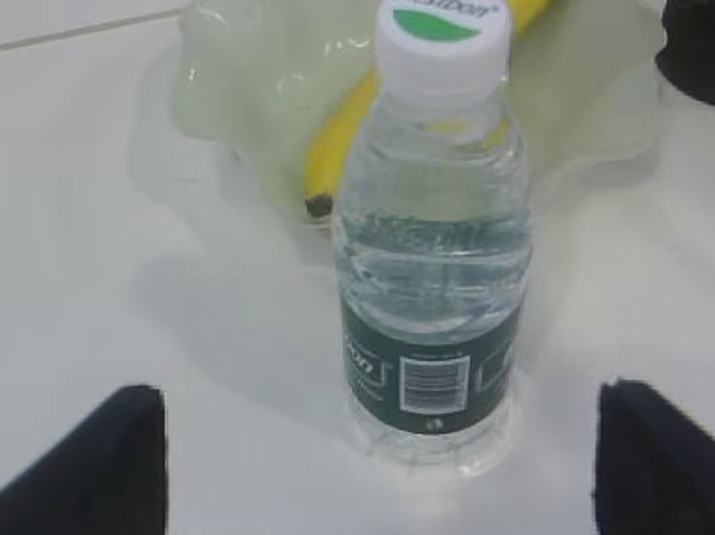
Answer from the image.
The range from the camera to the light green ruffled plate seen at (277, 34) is forty-five centimetres.
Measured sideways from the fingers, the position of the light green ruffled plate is five centimetres to the left.
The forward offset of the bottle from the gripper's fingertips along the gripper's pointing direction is twelve centimetres.
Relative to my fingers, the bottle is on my right.
